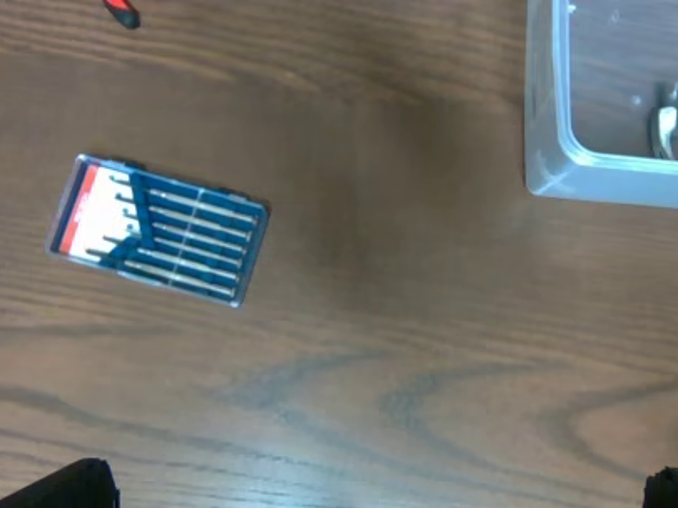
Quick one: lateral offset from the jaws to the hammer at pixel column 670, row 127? 21.0 cm right
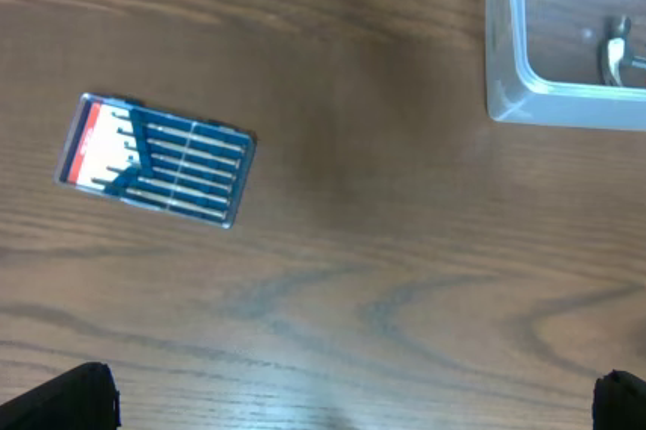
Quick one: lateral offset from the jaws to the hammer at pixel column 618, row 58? 20.9 cm right
